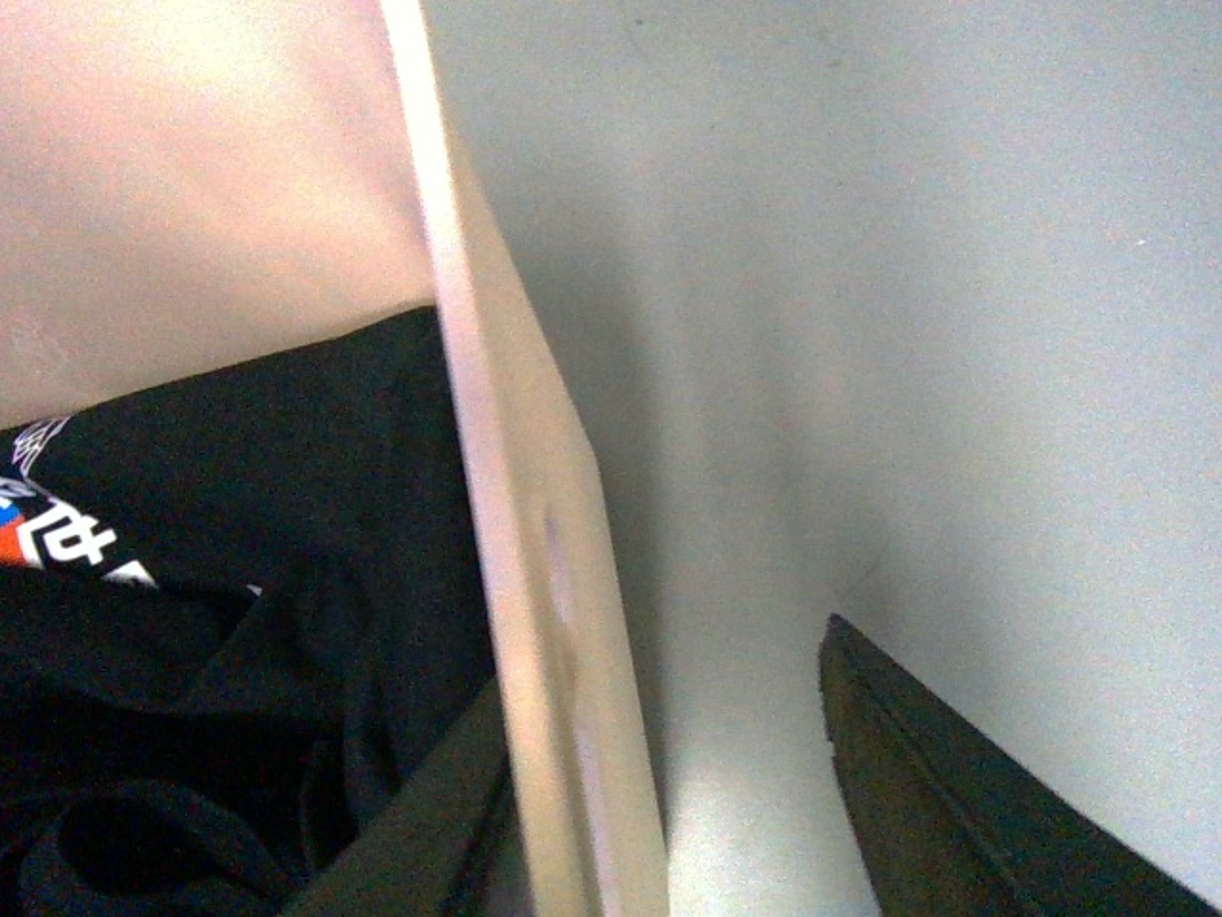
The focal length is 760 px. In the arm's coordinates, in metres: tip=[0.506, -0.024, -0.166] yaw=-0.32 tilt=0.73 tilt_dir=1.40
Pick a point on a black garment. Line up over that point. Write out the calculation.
Black garment: at (212, 633)
Where the gripper would land: (695, 627)
Gap right in the picture ≈ -0.156 m
Gap up in the picture ≈ -0.005 m
Picture right, in the arm's axes = (cos(yaw), sin(yaw)) = (cos(-0.32), sin(-0.32)) = (0.949, -0.315)
Picture up, in the arm's axes = (-sin(yaw), cos(yaw)) = (0.315, 0.949)
Move = gap right × picture right + gap up × picture up = -0.156 × (0.949, -0.315) + (-0.005) × (0.315, 0.949) = (-0.150, 0.044) m
Goal = tip + move = (0.506, -0.024) + (-0.150, 0.044) = (0.356, 0.020) m
Length of the move = √((-0.150)² + 0.044²) = 0.156 m
Lined up already (within 0.02 m)? 0.156 ≥ 0.02, so no
